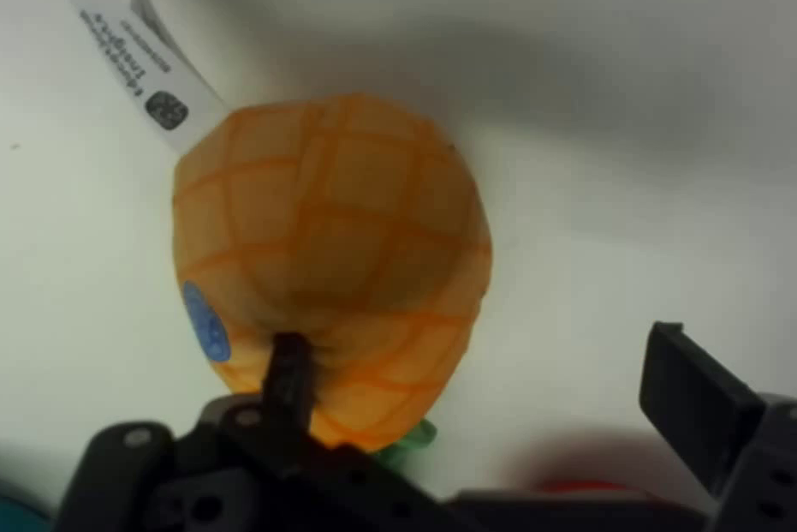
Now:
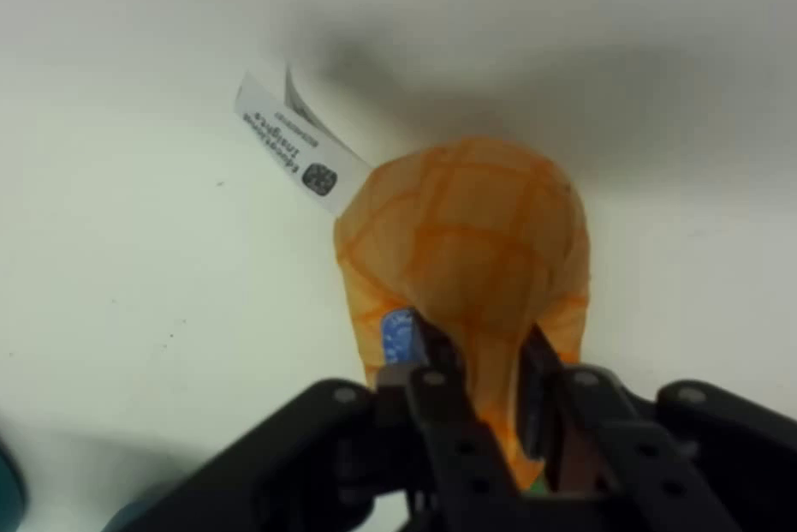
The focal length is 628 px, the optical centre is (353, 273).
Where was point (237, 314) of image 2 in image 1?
[32, 296]
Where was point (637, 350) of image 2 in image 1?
hidden
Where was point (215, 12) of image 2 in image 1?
out of view
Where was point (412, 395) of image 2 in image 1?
on the gripper
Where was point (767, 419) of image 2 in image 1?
on the gripper
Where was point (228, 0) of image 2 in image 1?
out of view
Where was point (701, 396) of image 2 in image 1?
on the gripper
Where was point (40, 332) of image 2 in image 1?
out of view
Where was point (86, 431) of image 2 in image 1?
out of view
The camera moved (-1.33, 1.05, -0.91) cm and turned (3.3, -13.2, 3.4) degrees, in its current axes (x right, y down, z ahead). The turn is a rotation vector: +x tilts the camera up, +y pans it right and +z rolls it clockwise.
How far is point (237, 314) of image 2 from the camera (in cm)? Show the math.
In image 1: (32, 296)
Lens distortion: small
With the camera's turn undone = (32, 296) rotated by (-3.3, 13.2, -3.4) degrees = (200, 343)
Parallax in x = 200 − 237 = -37 px
Pixels from centre = 200 − 353 = -153 px
Depth = (focal length × move right − pixels from centre × move ahead) / parallax = (628 × (-1.33) − (-153) × (-0.91)) / (-37) = (-835.24 − 139.23) / (-37) = -974.47 / (-37) = 26.3 cm
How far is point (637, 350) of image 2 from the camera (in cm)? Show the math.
In image 1: hidden, so can't triangulate
Estimated depth ≈ 22.4 cm
